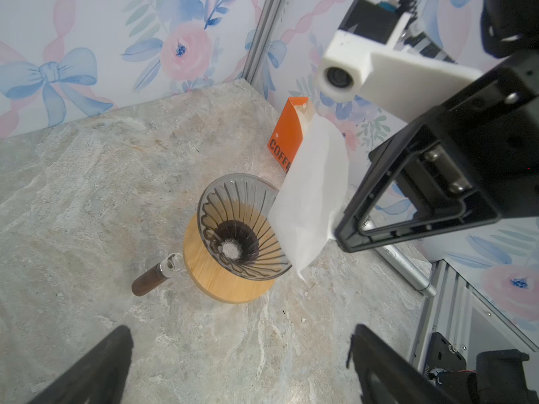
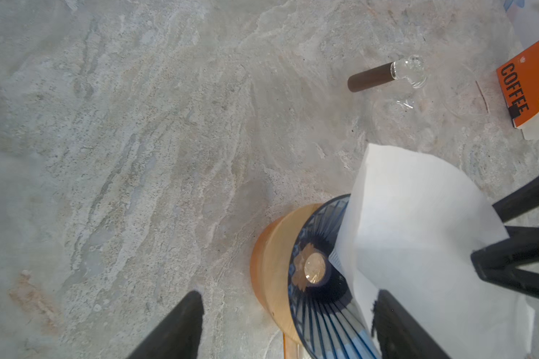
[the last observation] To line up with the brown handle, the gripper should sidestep right.
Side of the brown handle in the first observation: left.
